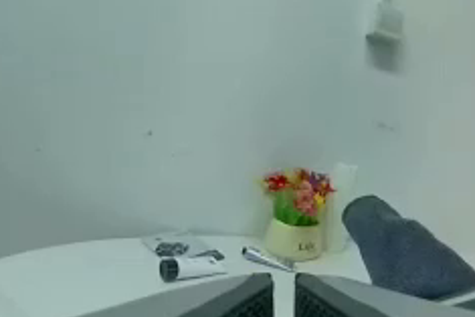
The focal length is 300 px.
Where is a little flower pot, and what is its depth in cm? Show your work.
Location: (292, 243)
Endpoints: (265, 236), (321, 246)
Span in the image = √((321 - 265)² + (246 - 236)²) = 57 px
Actual span ≈ 12.5 cm
Distance from the camera = focal length · actual span / span in the image = 300 · 12.5 / 57 = 65.8 cm
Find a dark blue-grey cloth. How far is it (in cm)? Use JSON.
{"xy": [405, 257], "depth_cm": 17.7}
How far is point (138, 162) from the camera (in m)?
0.63
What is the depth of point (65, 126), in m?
0.58
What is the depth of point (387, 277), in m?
0.18
